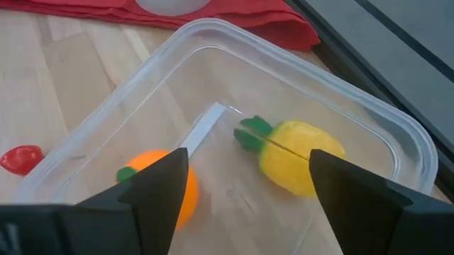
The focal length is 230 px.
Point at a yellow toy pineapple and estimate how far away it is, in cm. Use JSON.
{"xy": [282, 144], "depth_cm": 15.6}
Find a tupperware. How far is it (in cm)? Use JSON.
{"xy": [218, 78], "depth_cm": 22.2}
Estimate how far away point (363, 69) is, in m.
0.21
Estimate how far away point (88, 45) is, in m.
0.24
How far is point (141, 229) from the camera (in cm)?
6.3
